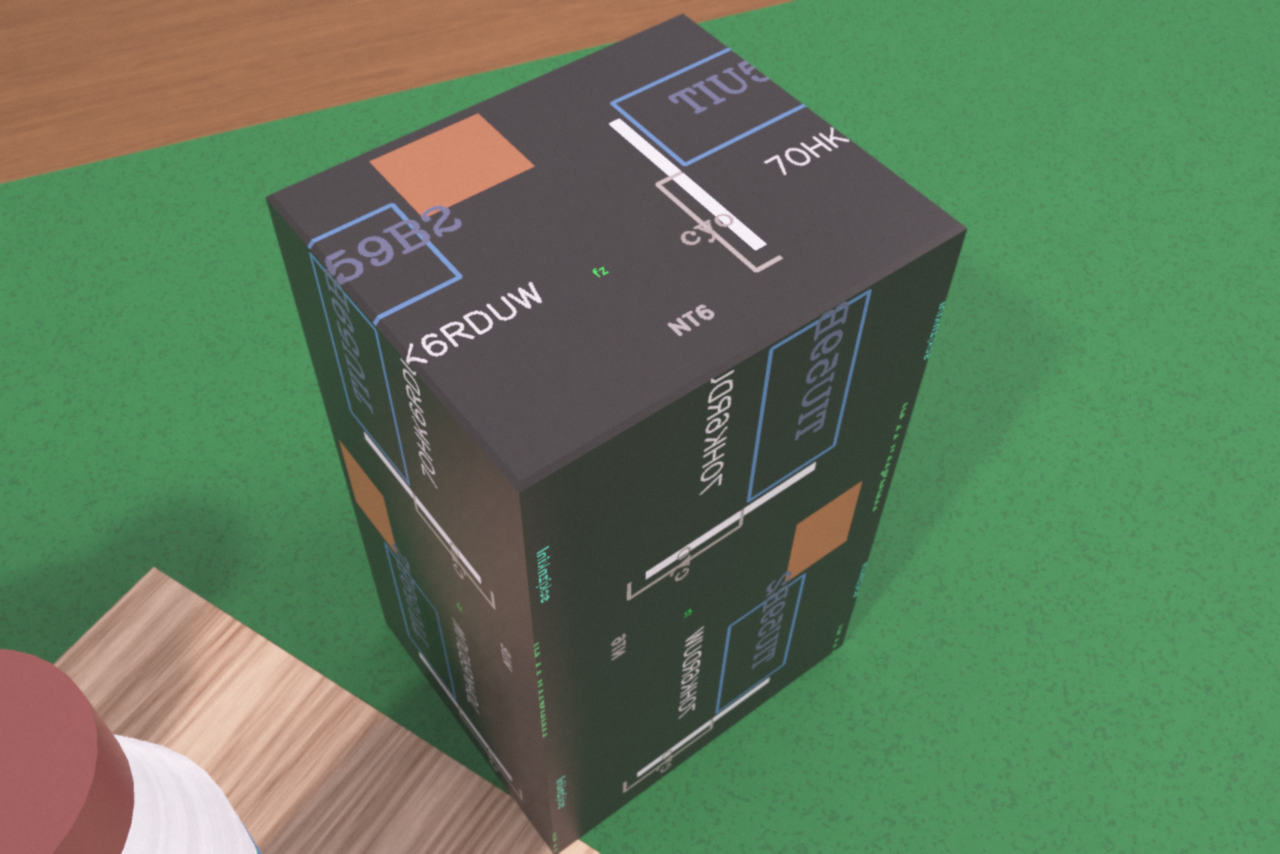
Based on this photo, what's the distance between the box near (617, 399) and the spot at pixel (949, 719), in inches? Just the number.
5.7
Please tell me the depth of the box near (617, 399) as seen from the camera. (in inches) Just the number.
6.2
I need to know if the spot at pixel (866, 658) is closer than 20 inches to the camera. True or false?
true
